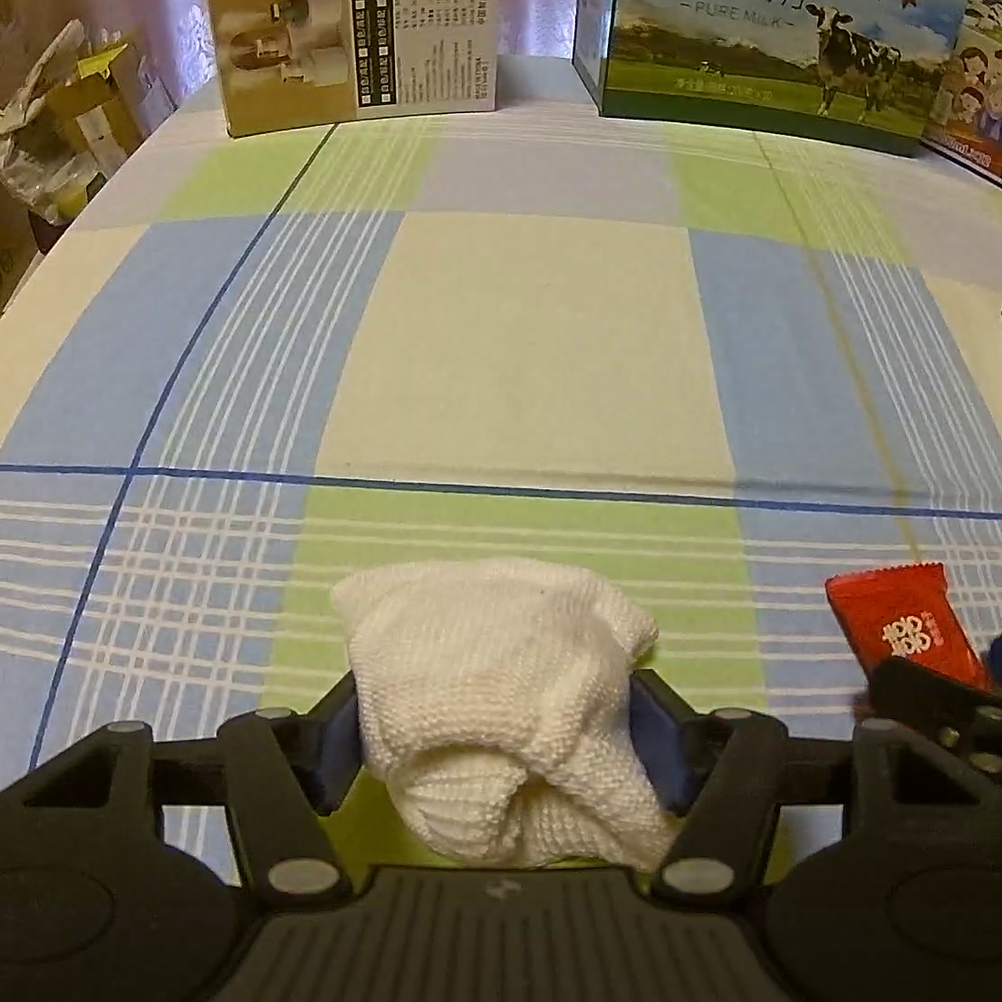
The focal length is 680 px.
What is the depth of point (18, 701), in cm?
17.0
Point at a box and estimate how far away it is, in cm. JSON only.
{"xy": [322, 31], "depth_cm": 32.4}
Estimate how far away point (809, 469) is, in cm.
23.1
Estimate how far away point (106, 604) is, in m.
0.192
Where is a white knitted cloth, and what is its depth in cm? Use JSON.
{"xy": [493, 672], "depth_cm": 13.0}
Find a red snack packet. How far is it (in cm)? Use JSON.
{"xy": [891, 611], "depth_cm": 18.2}
